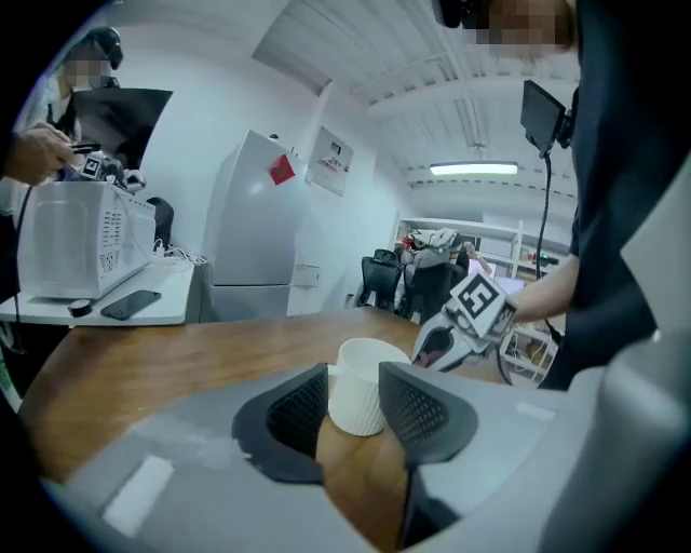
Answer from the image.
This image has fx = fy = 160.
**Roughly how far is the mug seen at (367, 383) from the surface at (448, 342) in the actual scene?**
0.21 meters or so.

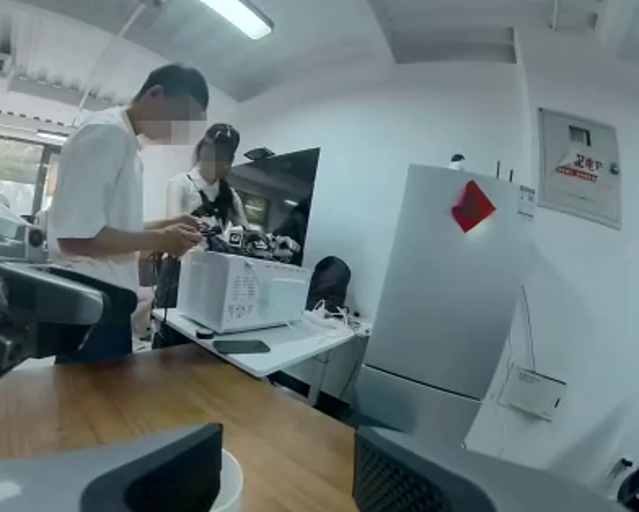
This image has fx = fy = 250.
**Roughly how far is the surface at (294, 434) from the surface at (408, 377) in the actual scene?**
0.69 meters or so.

